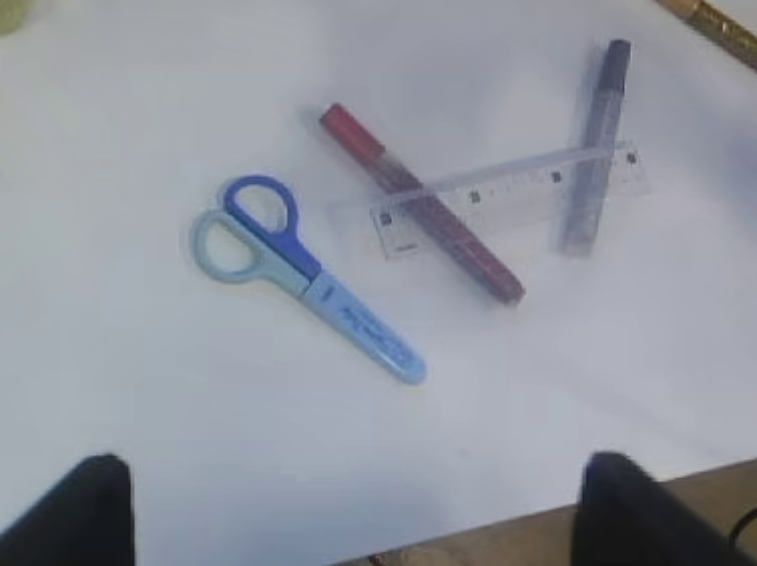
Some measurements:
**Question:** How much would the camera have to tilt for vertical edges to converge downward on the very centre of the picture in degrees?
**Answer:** 28 deg

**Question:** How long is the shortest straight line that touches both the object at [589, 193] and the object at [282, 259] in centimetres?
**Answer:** 10 cm

